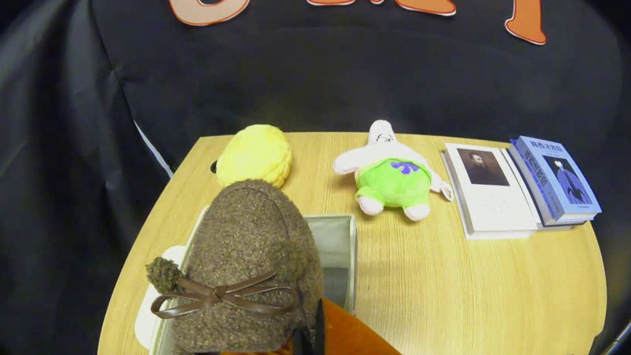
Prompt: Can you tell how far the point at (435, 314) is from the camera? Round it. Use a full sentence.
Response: The depth of the point at (435, 314) is 31 cm.

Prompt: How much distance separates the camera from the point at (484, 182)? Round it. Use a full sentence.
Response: From the viewpoint of this photo, the point at (484, 182) is 45 cm away.

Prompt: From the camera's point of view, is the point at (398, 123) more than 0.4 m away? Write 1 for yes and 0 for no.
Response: 1

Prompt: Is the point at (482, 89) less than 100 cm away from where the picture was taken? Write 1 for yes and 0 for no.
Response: 1

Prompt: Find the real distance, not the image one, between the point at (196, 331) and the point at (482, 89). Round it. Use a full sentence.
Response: The distance from the point at (196, 331) to the point at (482, 89) is 79 cm.

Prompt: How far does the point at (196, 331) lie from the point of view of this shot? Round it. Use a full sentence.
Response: Measured from the camera, the point at (196, 331) is 9 cm away.

